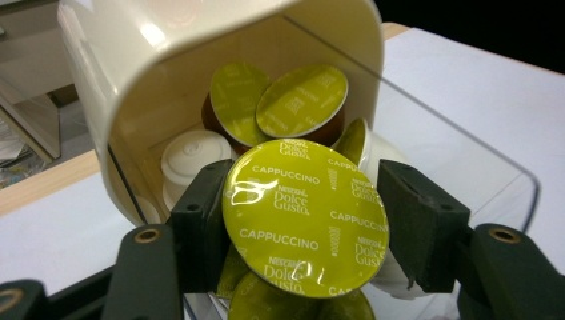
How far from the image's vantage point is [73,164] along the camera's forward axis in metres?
0.41

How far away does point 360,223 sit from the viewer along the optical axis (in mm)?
86

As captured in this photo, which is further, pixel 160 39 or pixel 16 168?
pixel 16 168

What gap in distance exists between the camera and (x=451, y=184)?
0.938ft

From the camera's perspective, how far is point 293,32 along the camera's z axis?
0.17m

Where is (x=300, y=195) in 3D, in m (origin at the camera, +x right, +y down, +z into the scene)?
(0.006, 0.011, 0.086)

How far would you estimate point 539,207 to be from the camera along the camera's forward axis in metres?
0.26

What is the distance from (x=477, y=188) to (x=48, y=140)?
1.83 metres

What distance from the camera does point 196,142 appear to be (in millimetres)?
153

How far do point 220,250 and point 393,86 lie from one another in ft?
1.31

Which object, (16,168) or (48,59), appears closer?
(48,59)

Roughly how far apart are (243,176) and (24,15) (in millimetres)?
1556

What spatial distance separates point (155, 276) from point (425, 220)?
0.06 m

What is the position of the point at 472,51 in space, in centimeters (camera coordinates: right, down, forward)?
(30.3, -17.2, 45.3)

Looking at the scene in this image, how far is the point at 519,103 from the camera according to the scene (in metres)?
0.35

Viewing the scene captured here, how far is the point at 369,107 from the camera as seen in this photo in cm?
15.1

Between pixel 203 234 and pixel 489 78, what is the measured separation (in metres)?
0.47

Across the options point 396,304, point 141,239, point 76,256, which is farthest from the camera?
point 76,256

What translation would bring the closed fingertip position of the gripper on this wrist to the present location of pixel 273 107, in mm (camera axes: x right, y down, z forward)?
(-15, -36, 48)

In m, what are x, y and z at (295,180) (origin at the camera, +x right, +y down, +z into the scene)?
(0.004, 0.006, 0.088)

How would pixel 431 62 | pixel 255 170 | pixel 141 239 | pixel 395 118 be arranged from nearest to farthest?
pixel 141 239, pixel 255 170, pixel 395 118, pixel 431 62

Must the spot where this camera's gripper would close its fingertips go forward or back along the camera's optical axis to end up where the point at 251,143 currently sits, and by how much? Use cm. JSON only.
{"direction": "forward", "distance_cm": 4.7}

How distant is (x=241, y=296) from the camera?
9.1 cm

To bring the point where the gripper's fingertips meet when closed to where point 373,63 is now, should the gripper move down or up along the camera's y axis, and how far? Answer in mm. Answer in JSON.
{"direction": "up", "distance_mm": 53}

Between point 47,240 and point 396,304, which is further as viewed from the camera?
point 47,240

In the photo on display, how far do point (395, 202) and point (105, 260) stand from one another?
0.29 meters

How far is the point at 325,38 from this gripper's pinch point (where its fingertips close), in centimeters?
8.0
